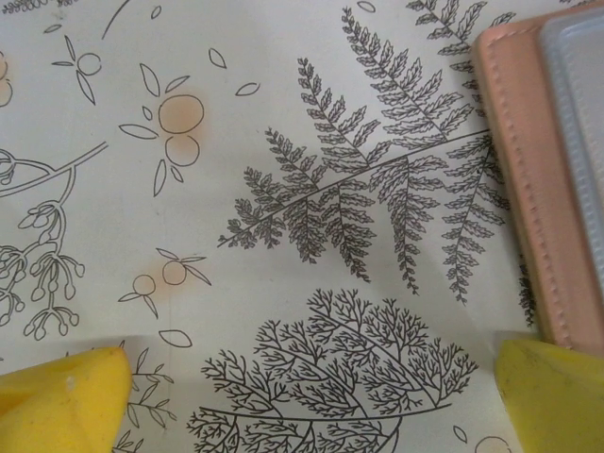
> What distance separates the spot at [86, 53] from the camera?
It's 0.10 m away.
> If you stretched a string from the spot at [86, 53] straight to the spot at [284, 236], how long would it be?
They're about 0.08 m apart.
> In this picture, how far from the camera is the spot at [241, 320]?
It's 0.10 m away.
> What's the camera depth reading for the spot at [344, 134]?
It's about 0.10 m away.
